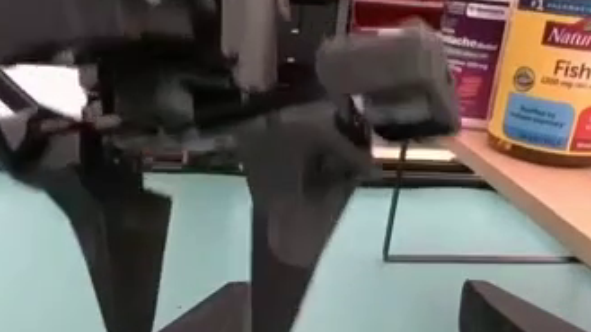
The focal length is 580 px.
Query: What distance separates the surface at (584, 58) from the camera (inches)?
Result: 13 inches.
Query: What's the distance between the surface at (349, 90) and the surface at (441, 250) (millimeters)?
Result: 426 millimeters.
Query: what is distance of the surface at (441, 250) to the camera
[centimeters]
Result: 56 centimeters.
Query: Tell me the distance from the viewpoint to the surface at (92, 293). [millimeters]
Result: 428 millimeters.
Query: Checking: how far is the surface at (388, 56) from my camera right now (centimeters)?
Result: 16 centimeters.
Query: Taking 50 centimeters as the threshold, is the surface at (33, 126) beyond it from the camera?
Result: Nope.
